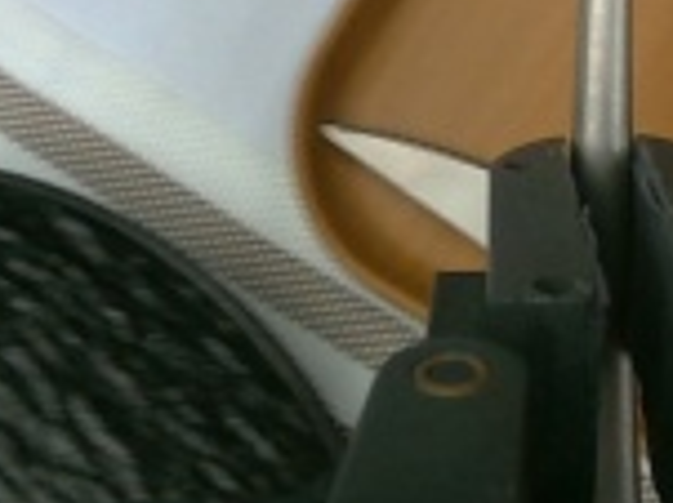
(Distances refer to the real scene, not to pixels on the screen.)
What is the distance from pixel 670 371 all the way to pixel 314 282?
0.410ft

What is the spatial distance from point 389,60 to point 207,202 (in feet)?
0.155

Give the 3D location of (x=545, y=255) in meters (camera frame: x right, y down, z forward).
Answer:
(0.018, 0.000, 0.079)

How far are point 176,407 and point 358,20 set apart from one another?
81 mm

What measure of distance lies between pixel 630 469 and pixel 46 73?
16.5cm

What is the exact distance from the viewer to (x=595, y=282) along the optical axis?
2.94 inches

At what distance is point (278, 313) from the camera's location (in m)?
0.198

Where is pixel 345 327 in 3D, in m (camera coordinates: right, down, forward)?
(0.003, 0.015, 0.195)

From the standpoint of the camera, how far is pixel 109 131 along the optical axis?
0.693 ft

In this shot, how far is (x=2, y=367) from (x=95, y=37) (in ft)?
0.227

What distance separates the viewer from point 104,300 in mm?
192

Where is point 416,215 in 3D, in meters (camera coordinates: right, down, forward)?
(0.016, -0.007, 0.188)

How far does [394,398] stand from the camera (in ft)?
0.225

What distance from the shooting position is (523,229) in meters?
0.084

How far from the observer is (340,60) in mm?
190

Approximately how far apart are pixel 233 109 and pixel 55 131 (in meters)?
0.039

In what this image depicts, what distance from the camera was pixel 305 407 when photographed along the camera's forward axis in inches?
6.93

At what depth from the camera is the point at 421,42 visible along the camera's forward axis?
0.190 m
